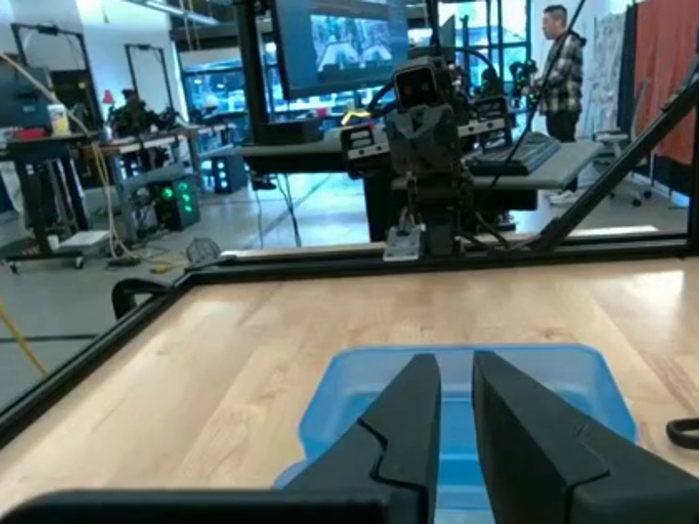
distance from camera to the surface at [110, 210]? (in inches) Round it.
149 in
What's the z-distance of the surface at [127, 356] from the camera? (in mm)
605 mm
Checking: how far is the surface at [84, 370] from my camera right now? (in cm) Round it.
57 cm
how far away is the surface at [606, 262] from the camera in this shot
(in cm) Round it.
71 cm
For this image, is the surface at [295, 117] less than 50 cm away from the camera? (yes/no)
No
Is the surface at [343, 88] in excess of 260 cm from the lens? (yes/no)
No
